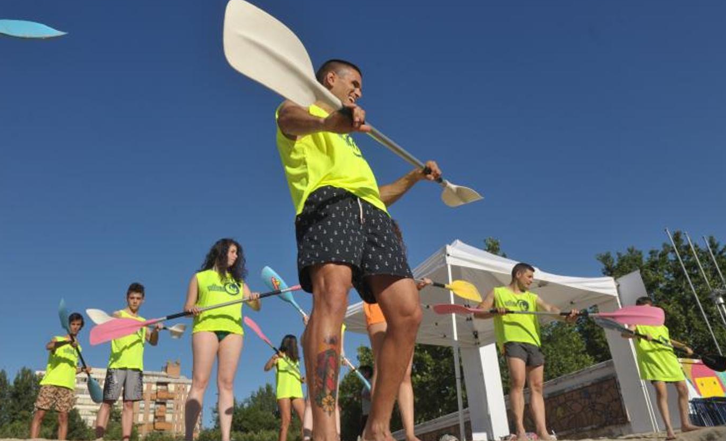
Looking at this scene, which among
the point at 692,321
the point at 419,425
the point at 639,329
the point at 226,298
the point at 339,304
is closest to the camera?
the point at 339,304

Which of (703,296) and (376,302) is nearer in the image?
(376,302)

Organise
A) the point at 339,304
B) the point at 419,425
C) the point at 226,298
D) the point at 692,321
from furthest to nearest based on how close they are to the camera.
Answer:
1. the point at 692,321
2. the point at 419,425
3. the point at 226,298
4. the point at 339,304

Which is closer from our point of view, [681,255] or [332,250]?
[332,250]

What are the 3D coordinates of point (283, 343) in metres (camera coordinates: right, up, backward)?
(-1.19, -1.85, -8.07)

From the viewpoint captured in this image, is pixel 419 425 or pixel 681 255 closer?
pixel 419 425

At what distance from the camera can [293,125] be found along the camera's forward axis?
7.38 ft

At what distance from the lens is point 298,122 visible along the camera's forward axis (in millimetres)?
2218

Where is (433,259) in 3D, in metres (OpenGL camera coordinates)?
(1.15, -0.64, -8.81)

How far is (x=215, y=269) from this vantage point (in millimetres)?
4864

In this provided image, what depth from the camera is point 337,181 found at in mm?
2390

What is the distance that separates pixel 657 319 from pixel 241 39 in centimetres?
529

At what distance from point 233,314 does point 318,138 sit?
8.04 ft

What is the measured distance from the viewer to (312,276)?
2190 millimetres

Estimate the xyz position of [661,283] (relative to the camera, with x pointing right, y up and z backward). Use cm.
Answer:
(1566, -332, -2863)

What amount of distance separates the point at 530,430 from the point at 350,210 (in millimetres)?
10767

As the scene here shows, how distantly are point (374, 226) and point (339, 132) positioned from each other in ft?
1.55

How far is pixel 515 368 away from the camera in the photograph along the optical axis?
4.99 m

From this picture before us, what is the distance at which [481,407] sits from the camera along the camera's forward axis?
990 cm

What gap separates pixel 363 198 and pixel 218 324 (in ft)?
7.82

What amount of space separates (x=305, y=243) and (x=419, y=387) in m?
23.1

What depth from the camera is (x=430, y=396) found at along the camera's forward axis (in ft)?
78.3

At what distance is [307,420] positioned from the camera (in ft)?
21.0
